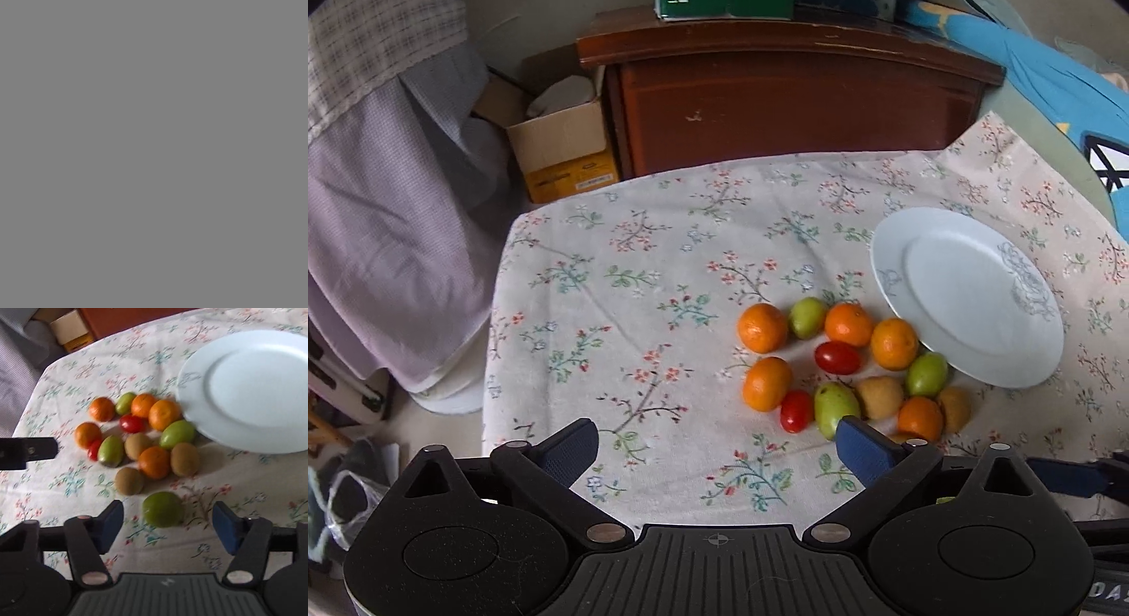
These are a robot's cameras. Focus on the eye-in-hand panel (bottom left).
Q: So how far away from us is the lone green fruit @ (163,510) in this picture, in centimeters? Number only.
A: 18.5
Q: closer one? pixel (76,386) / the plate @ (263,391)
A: plate @ (263,391)
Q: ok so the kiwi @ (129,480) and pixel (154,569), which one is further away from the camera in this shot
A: kiwi @ (129,480)
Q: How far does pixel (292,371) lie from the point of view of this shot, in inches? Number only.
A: 9.4
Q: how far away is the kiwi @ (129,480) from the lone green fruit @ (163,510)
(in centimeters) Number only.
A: 4.6
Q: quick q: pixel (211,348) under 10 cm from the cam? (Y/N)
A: N.
